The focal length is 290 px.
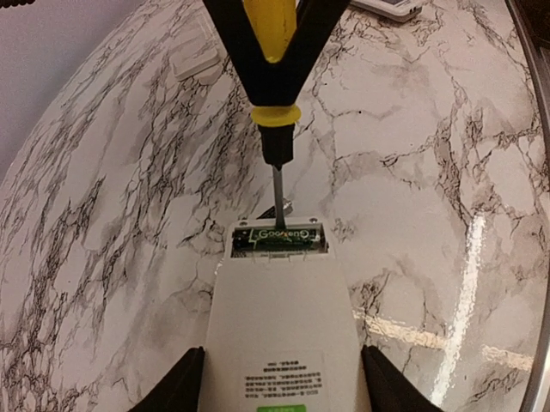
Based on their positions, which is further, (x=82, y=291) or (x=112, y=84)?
(x=112, y=84)

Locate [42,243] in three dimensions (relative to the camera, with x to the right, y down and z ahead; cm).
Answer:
(-26.7, 3.5, 25.0)

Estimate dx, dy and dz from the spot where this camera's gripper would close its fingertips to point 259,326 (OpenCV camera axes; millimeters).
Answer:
(-8, -13, 3)

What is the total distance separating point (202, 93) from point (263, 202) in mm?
149

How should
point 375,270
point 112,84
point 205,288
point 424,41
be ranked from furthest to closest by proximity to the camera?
point 112,84 > point 424,41 > point 205,288 > point 375,270

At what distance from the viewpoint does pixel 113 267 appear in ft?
0.690

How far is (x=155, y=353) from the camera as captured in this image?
17.3cm

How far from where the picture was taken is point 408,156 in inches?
7.37

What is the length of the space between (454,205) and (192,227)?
18.2cm

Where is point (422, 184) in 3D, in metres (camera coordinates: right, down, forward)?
(0.094, -0.018, 0.176)

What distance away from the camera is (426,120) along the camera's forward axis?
0.640 feet

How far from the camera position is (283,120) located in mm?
100

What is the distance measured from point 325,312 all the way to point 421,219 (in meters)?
0.106

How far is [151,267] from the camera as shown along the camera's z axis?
20.1 cm

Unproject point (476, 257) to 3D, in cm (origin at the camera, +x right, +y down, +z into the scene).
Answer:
(12.0, 2.8, 14.9)

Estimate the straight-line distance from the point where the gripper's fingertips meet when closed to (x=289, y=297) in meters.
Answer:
0.024

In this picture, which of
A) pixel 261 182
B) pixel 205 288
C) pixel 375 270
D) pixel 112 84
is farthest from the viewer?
pixel 112 84

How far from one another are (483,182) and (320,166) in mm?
117

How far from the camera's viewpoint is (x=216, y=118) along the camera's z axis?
0.246m

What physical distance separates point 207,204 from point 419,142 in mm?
162

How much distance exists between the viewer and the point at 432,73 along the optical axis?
213 mm

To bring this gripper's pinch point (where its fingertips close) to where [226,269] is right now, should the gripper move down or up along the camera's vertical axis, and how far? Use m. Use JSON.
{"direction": "up", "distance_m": 0.029}

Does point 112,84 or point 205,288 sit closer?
point 205,288

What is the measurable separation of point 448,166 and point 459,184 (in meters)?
0.016

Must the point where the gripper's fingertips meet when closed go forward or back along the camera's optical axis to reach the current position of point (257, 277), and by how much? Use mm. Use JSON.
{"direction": "forward", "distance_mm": 18}

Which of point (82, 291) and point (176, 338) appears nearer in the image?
point (176, 338)

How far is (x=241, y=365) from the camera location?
0.279 ft
